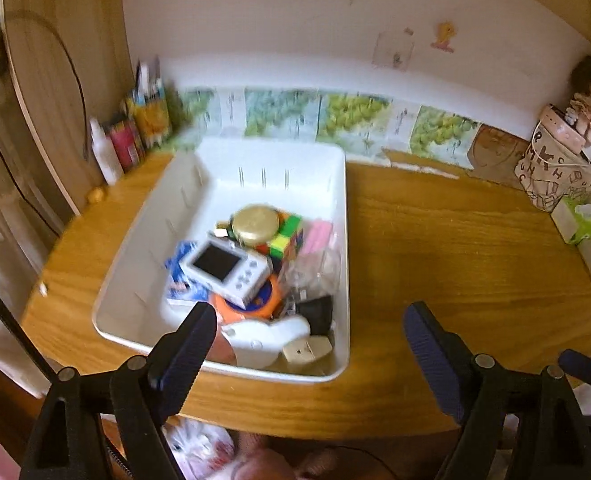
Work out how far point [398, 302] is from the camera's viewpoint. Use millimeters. 330
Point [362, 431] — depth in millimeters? 235
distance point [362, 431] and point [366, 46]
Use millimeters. 601
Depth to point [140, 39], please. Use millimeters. 403
